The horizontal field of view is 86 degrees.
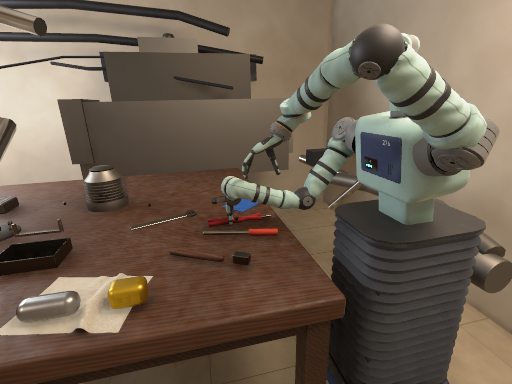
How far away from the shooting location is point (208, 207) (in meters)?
1.35

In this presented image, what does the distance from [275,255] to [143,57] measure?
6.093 ft

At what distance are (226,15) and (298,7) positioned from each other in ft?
2.54

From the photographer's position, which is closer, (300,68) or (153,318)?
(153,318)

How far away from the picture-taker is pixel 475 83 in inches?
62.78

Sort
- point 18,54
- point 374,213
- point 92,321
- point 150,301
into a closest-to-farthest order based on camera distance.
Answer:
point 92,321 < point 150,301 < point 374,213 < point 18,54

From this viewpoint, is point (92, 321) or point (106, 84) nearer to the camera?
point (92, 321)

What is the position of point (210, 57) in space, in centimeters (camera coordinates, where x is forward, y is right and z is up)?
(211.7, -35.3, 104.2)

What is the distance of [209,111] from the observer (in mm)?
2081

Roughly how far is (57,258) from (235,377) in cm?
98.3

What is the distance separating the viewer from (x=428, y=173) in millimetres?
692

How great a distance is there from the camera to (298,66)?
3.05 m

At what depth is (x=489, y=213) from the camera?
1587 millimetres

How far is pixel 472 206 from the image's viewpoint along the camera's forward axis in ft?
5.51

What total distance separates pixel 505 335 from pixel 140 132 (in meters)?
2.61

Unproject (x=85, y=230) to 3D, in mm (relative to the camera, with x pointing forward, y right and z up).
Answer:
(1134, -707, -160)

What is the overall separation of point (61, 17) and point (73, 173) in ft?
4.68

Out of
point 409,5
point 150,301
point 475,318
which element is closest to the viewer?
point 150,301

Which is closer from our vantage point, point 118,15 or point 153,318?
point 153,318

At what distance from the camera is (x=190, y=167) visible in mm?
2172

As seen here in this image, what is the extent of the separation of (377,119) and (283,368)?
1.25 metres

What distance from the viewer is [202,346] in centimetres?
64.7

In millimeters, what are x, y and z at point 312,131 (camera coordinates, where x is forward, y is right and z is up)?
(3313, 685, 734)
